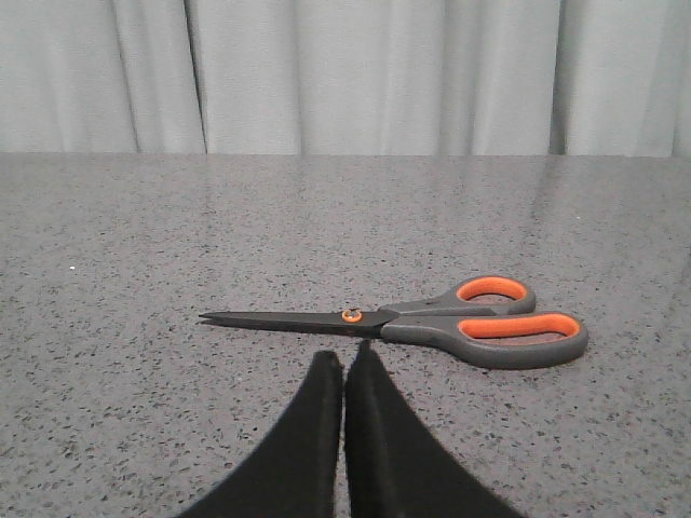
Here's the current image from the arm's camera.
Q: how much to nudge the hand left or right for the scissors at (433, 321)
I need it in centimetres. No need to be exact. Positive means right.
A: 5
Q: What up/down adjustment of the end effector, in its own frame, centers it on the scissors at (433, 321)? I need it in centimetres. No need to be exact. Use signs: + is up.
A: -7
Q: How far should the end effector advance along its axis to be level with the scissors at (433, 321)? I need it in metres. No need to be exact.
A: 0.14
